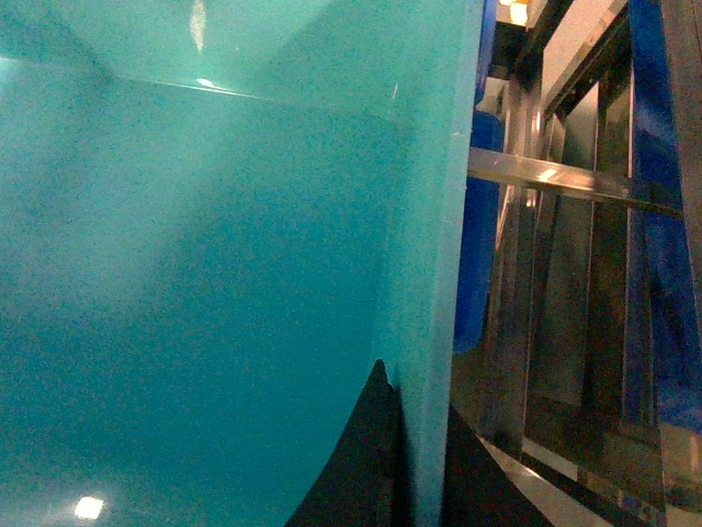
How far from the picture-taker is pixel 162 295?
18.8 centimetres

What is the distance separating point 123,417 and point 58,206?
0.101 m

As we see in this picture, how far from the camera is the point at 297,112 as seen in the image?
0.686 feet

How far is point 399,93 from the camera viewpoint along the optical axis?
0.176 meters

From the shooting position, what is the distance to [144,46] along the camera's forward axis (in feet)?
0.648

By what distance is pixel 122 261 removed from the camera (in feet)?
0.632

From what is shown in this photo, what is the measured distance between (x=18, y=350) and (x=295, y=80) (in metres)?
0.165

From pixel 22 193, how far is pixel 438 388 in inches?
8.62

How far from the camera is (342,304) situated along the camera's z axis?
0.602 ft

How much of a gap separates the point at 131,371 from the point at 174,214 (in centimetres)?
7.0

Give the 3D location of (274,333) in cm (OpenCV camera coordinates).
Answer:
(-3.5, 2.5, 18.3)

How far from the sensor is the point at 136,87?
8.55 inches

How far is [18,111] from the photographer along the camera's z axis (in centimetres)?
21.2

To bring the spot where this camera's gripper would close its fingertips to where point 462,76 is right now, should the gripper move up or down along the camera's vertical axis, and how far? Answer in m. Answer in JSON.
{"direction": "up", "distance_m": 0.060}

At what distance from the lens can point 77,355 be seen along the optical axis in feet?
0.600

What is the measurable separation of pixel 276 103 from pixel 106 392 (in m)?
0.148

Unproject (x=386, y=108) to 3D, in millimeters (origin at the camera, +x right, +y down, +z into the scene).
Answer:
(13, -74, 196)

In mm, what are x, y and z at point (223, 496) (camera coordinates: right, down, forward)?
(-51, 85, 166)

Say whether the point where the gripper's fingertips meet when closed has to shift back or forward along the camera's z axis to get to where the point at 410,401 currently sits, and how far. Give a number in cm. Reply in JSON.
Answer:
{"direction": "back", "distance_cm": 2.3}

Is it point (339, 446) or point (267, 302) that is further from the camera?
point (267, 302)

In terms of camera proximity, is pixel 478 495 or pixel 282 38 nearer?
pixel 478 495

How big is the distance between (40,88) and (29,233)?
76 millimetres

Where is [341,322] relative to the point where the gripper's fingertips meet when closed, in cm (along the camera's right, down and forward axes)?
(-1.6, -0.2, 8.0)

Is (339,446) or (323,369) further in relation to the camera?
(323,369)

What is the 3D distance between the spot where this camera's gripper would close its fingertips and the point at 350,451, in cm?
3.3
